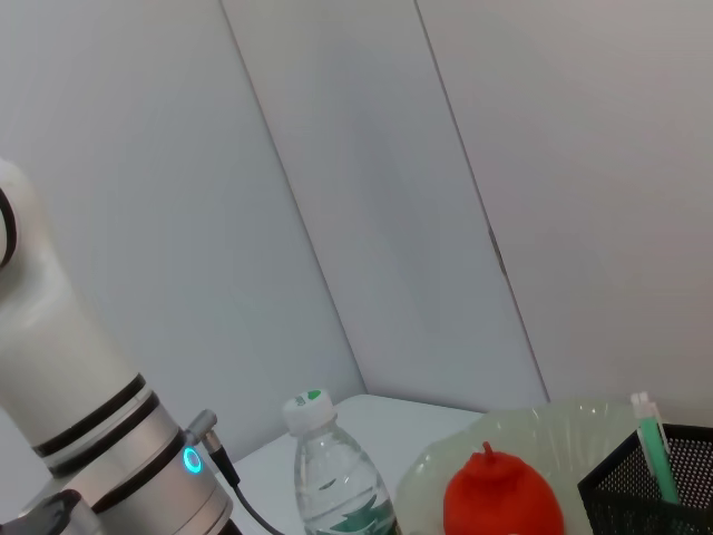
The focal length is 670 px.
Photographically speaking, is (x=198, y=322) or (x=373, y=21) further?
(x=198, y=322)

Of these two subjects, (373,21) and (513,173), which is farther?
(373,21)

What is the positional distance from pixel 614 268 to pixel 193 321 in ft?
1.854

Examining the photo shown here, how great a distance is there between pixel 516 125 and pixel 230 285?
498mm

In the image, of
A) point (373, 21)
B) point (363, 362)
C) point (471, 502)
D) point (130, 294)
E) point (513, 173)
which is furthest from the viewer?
point (363, 362)

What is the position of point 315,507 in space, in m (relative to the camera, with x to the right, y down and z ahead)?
(-0.030, 0.150, 0.426)

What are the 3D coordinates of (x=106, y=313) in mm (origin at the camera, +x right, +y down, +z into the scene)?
(-324, 56, 853)

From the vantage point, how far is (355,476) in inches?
17.02

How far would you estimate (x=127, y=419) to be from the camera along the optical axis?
35.0 centimetres

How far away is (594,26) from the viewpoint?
0.486 m

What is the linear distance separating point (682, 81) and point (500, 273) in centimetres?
26.4

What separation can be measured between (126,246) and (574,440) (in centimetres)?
58.7

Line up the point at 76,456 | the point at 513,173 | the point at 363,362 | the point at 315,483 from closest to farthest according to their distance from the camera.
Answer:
the point at 76,456 → the point at 315,483 → the point at 513,173 → the point at 363,362

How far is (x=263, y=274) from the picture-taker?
962 mm

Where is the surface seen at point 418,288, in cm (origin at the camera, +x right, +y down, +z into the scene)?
(6.4, 2.3, 80.0)

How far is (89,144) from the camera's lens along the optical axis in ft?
2.788

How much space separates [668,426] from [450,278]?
371 millimetres

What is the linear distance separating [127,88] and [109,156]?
94mm

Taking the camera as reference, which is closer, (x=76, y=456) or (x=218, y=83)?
(x=76, y=456)

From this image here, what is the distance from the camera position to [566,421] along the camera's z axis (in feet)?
1.946

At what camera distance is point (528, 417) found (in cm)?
60.9

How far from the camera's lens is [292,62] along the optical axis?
0.854m

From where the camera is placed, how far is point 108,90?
2.838ft
